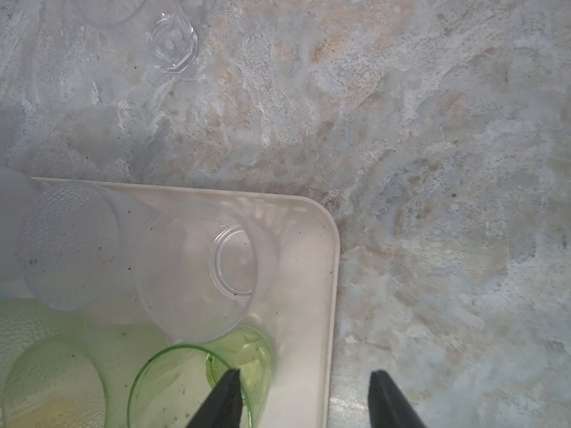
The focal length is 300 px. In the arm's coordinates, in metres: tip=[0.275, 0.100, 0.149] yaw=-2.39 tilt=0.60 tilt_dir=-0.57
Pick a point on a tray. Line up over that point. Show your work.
Tray: pixel (294, 314)
Spot straight below the gripper: (331, 311)
Gap right in the image ≈ -0.030 m
Gap up in the image ≈ -0.005 m
Image right, in the arm's axes = (cos(yaw), sin(yaw)) = (cos(-2.39), sin(-2.39)) = (-0.731, -0.683)
Image up, in the arm's axes = (-sin(yaw), cos(yaw)) = (0.683, -0.731)
Move = gap right × image right + gap up × image up = -0.030 × (-0.731, -0.683) + (-0.005) × (0.683, -0.731) = (0.019, 0.024) m
Goal = tip + move = (0.275, 0.100) + (0.019, 0.024) = (0.294, 0.124) m
Length of the move = √(0.019² + 0.024²) = 0.031 m
Lined up to begin with (within 0.02 m)? 0.031 ≥ 0.02, so no
